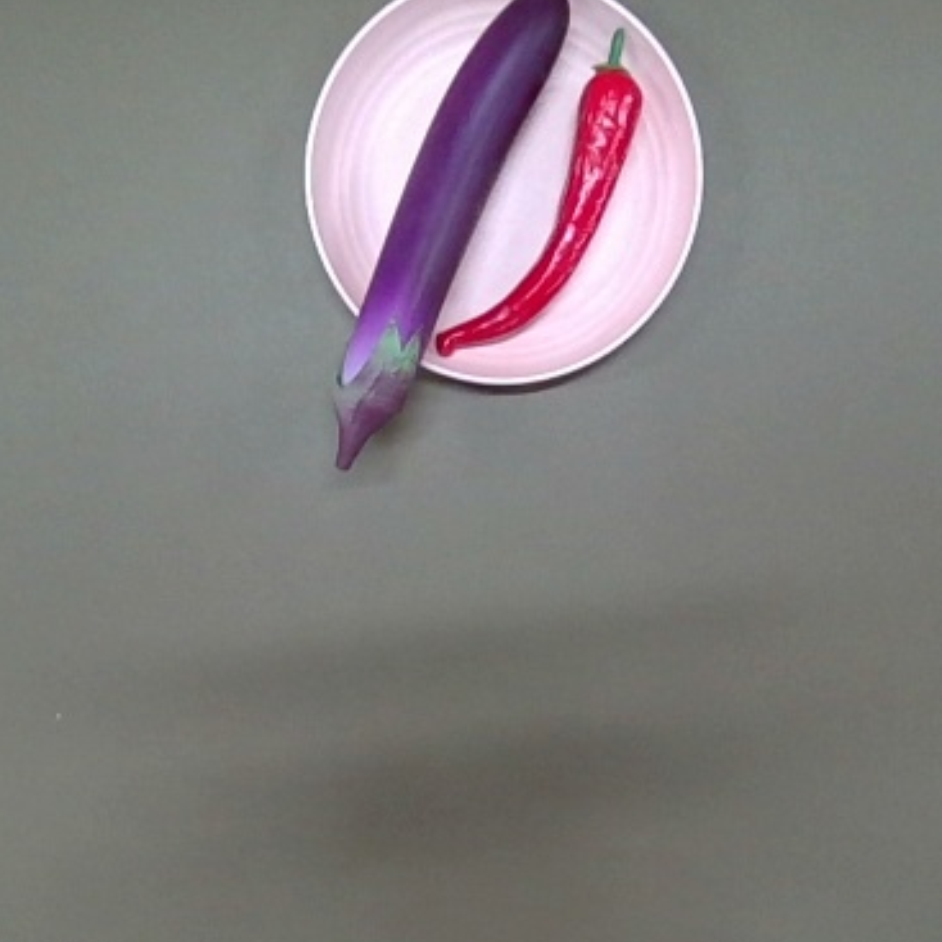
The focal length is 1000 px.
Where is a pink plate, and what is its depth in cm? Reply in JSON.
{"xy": [368, 129], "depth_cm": 50.1}
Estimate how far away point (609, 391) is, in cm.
53.4
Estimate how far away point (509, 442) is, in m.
0.538
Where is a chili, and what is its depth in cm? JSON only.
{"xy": [565, 219], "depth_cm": 49.8}
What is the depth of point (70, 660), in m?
0.558
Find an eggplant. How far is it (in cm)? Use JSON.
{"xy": [445, 209], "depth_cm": 47.4}
